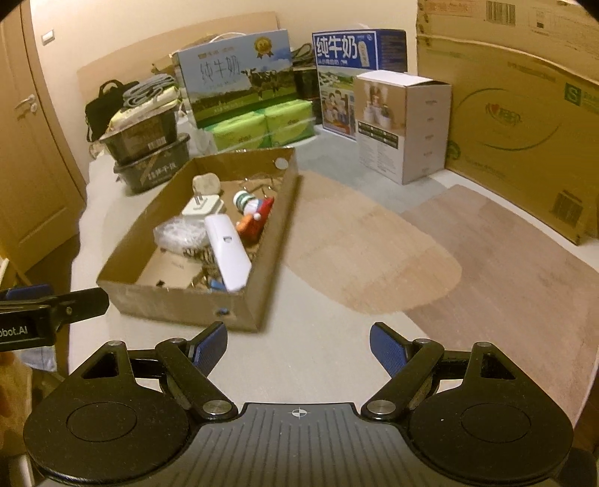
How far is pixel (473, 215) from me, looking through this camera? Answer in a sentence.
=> Pixel (473, 215) has a depth from the camera of 38.6 cm.
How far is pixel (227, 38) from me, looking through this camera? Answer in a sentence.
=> Pixel (227, 38) has a depth from the camera of 46.5 cm.
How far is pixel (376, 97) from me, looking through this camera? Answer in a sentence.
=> Pixel (376, 97) has a depth from the camera of 40.4 cm.
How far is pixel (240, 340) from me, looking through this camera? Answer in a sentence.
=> Pixel (240, 340) has a depth from the camera of 28.7 cm.
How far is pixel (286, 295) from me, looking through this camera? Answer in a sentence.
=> Pixel (286, 295) has a depth from the camera of 32.4 cm.
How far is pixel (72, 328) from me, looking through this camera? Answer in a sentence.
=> Pixel (72, 328) has a depth from the camera of 31.9 cm.
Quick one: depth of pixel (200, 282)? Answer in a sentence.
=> Looking through the camera, pixel (200, 282) is about 34.7 cm away.
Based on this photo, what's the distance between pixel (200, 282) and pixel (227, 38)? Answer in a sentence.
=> The real-world distance between pixel (200, 282) and pixel (227, 38) is approximately 53.5 cm.
